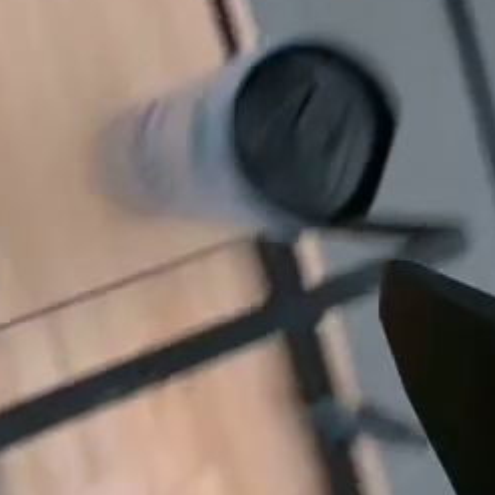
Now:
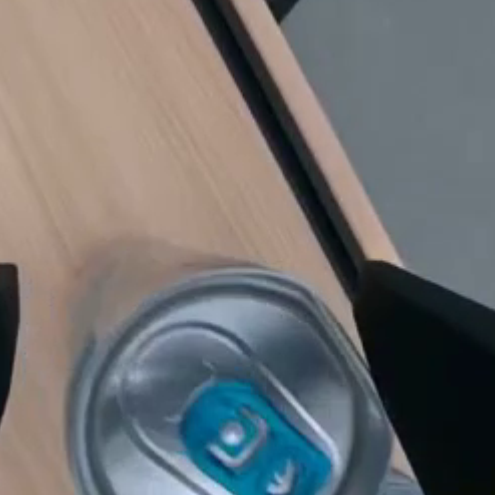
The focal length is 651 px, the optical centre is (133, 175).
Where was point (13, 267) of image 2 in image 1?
on the gripper
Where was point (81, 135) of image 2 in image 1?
out of view
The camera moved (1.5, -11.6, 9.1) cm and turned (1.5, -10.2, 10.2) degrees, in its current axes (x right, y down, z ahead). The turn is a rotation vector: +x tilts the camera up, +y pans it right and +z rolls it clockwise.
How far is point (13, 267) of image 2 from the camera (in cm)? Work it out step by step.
In image 1: it moves with the camera, so can't triangulate
Depth ≈ 11.2 cm
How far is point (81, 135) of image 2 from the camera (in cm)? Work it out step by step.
In image 1: out of view, so can't triangulate
Depth ≈ 24.3 cm
